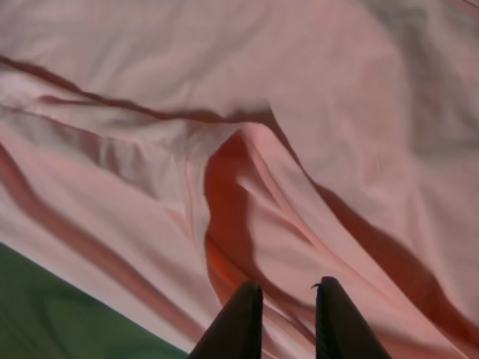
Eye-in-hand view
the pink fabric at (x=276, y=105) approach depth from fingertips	148 mm
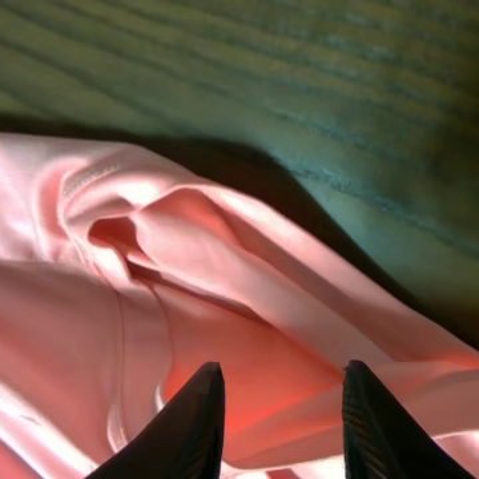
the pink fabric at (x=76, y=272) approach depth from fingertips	81 mm
